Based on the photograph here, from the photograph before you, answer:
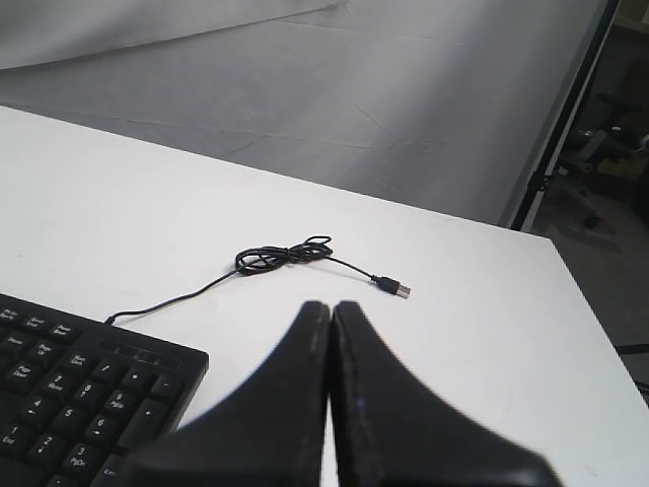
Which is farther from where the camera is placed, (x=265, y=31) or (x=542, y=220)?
(x=542, y=220)

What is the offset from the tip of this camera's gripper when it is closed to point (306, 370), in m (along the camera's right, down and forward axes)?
(-0.004, -0.009, -0.037)

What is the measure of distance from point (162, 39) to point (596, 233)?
2.111 m

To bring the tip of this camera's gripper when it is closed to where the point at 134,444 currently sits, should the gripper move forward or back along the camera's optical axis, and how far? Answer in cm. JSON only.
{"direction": "forward", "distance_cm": 14.2}

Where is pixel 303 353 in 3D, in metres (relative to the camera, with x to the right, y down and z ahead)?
(-0.004, 0.023, 0.089)

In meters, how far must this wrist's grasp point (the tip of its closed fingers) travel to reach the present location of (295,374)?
0.041

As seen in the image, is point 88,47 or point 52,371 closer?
point 52,371

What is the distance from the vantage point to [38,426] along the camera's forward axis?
0.260 meters

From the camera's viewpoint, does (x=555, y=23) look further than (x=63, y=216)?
Yes

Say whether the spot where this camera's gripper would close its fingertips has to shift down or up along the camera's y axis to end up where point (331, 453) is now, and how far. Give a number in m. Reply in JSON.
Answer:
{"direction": "down", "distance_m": 0.105}

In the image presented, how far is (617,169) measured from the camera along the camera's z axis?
2.576m

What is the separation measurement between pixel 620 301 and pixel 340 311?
6.651 feet

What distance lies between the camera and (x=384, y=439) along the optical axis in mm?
60

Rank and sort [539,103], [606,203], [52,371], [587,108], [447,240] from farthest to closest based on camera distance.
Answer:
[606,203] > [587,108] > [539,103] > [447,240] > [52,371]

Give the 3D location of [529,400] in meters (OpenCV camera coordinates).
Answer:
(0.157, 0.134, 0.384)

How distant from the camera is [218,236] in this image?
495 millimetres

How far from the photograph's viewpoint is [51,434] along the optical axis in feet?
0.845

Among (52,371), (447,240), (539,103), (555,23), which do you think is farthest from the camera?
(539,103)

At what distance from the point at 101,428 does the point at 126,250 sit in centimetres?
20.7

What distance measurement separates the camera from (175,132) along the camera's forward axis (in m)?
1.067

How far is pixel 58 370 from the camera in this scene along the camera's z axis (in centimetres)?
29.1

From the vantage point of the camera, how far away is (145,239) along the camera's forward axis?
46.4cm

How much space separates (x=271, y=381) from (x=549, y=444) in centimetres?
34.2

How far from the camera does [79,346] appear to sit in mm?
312

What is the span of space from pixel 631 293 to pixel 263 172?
1770mm

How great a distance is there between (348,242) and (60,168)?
1.064 ft

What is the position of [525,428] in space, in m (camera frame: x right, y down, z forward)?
(0.143, 0.145, 0.358)
